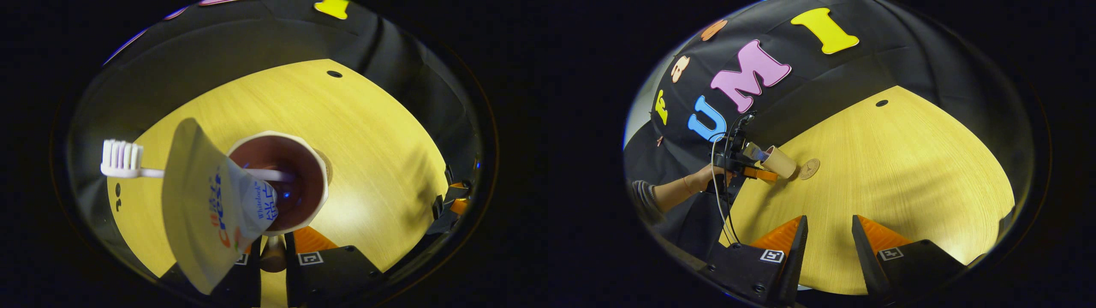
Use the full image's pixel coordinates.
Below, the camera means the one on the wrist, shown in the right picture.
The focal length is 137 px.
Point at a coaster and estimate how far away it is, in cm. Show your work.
Position in the image: (810, 168)
Edge pixels: (800, 179), (818, 159)
Apparent span = √((818 − 800)² + (179 − 159)²) = 27 px
Physical span ≈ 9.0 cm
Distance from the camera = focal length × physical span / apparent span = 137 × 9.0 / 27 = 45.7 cm
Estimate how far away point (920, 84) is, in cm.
47.0
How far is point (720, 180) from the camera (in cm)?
28.7
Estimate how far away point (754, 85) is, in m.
0.51
